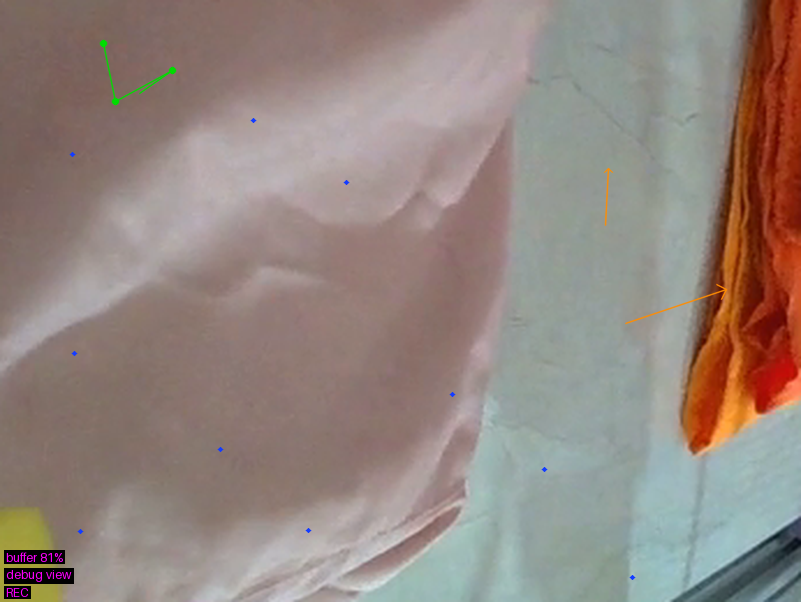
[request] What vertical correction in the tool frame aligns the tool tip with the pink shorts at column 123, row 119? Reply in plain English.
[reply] 0.9 inches up relative to the gripper axis.
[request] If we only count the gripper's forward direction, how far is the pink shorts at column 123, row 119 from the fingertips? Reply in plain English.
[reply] 2.7 inches along the approach axis.
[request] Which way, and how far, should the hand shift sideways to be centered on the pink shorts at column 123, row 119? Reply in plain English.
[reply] Should be 2.4 inches left.
